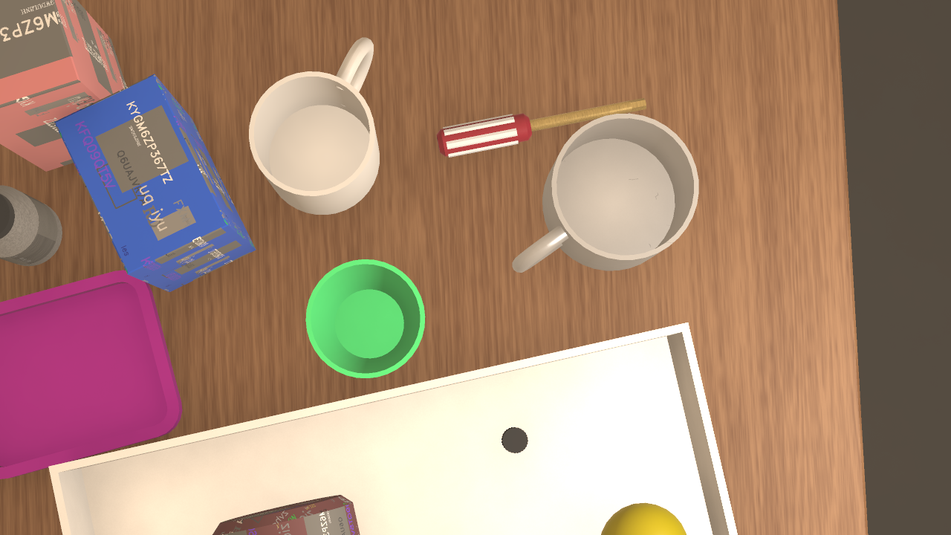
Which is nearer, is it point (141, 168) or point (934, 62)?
point (141, 168)

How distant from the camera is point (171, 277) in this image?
1.107 metres

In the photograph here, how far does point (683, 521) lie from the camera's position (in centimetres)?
116.7

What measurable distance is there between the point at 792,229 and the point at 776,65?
111 millimetres

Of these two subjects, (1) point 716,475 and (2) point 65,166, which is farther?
(2) point 65,166

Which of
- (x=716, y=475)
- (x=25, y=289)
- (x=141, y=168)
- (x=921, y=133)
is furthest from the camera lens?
(x=921, y=133)

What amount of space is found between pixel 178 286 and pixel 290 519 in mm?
185

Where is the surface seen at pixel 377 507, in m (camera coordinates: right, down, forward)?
(-0.063, 0.156, 1.162)

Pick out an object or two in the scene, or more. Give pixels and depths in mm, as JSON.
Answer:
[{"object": "screwdriver", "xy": [517, 128], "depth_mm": 1167}]

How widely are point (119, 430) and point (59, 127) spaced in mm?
237

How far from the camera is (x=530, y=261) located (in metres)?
1.108

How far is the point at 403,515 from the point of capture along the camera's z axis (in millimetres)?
1162

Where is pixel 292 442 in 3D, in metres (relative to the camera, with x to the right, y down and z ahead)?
(-0.119, 0.114, 1.164)

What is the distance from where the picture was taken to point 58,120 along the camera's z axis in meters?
1.014

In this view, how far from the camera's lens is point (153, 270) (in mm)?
1042

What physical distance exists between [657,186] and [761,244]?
0.079 meters

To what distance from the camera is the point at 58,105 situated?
100.2 cm

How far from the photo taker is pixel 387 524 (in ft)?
3.810
